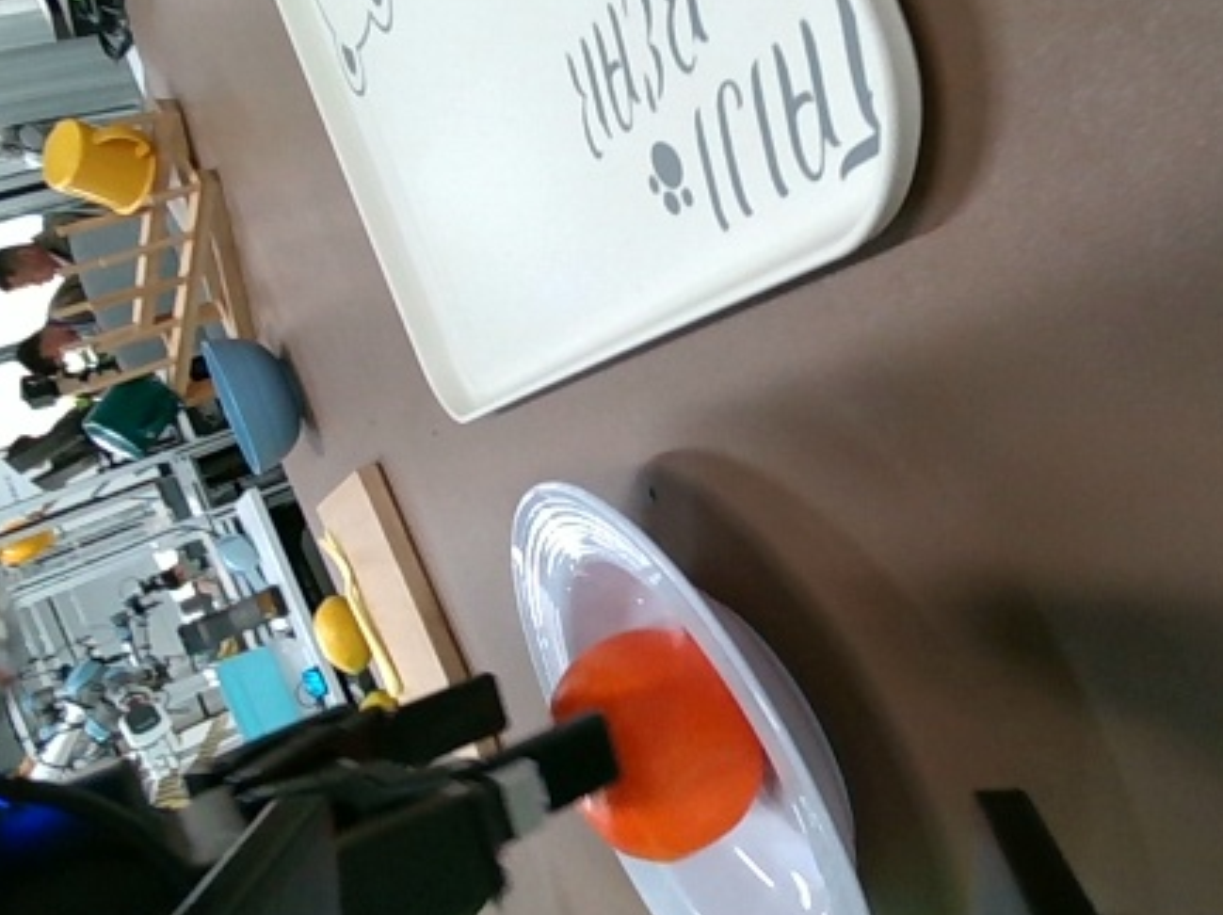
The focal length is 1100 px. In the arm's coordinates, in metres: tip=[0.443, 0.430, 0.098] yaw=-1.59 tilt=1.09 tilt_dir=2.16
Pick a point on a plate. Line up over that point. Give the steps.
Plate: at (761, 913)
Going straight down, the gripper lands at: (1101, 553)
Error right in the picture ≈ -0.078 m
Error up in the picture ≈ -0.232 m
Picture right, in the arm's axes = (cos(yaw), sin(yaw)) = (cos(-1.59), sin(-1.59)) = (-0.019, -1.000)
Picture up, in the arm's axes = (-sin(yaw), cos(yaw)) = (1.000, -0.019)
Move = error right × picture right + error up × picture up = -0.078 × (-0.019, -1.000) + (-0.232) × (1.000, -0.019) = (-0.231, 0.082) m
Goal = tip + move = (0.443, 0.430) + (-0.231, 0.082) = (0.212, 0.512) m
Distance to move = √((-0.231)² + 0.082²) = 0.245 m
Lined up before the move (within 0.02 m)? 0.245 ≥ 0.02, so no
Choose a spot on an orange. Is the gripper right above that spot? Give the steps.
Orange: at (684, 744)
Going straight down, the gripper lands at: (1101, 553)
Error right in the picture ≈ -0.094 m
Error up in the picture ≈ -0.139 m
Picture right, in the arm's axes = (cos(yaw), sin(yaw)) = (cos(-1.59), sin(-1.59)) = (-0.019, -1.000)
Picture up, in the arm's axes = (-sin(yaw), cos(yaw)) = (1.000, -0.019)
Move = error right × picture right + error up × picture up = -0.094 × (-0.019, -1.000) + (-0.139) × (1.000, -0.019) = (-0.137, 0.097) m
Goal = tip + move = (0.443, 0.430) + (-0.137, 0.097) = (0.306, 0.527) m
Distance to move = √((-0.137)² + 0.097²) = 0.168 m
Lined up (within 0.02 m)? 0.168 ≥ 0.02, so no
